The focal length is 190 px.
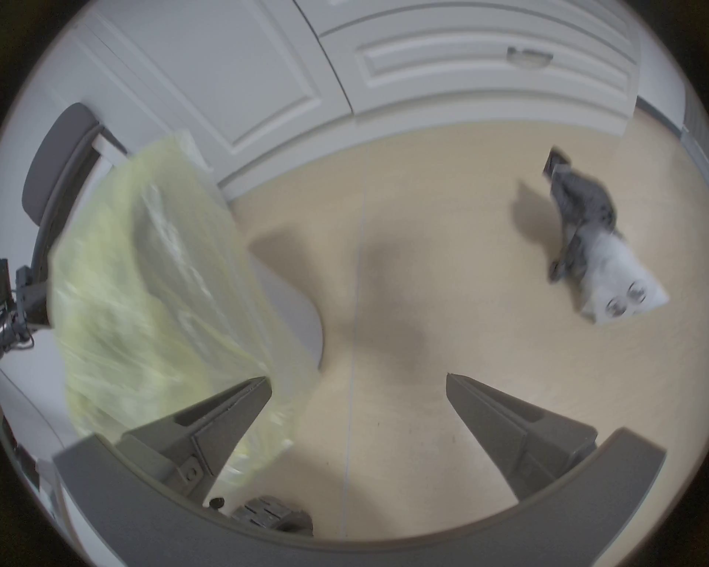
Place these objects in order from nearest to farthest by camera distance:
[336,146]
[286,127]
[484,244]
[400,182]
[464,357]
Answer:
[464,357] → [484,244] → [400,182] → [286,127] → [336,146]

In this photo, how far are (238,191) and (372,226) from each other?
563mm

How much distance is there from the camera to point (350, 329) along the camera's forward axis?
0.249 metres

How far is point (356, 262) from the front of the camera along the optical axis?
28.7cm

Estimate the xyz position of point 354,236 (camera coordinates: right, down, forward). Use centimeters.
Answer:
(0.0, -7.8, 30.7)

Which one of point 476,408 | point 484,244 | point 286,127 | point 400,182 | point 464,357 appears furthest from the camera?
point 286,127

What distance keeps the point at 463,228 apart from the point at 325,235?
0.224 meters

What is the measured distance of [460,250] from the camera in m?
0.229

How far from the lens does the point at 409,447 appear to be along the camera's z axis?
0.166m

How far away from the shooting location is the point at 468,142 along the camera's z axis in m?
0.294

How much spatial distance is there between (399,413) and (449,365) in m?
0.077

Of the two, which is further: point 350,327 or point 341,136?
point 341,136

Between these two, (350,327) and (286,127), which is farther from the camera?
(286,127)

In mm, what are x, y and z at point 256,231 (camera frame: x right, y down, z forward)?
(-245, -130, 435)

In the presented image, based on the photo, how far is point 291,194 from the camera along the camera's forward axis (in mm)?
436

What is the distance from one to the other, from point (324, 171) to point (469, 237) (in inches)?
14.46

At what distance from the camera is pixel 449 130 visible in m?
0.325

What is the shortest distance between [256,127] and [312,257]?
38.9 centimetres

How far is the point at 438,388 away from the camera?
0.182m

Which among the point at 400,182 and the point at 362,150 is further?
the point at 362,150

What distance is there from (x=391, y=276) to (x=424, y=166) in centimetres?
22.8

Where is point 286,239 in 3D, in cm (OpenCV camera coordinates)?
(-14.1, -9.3, 37.5)

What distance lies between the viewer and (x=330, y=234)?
330mm
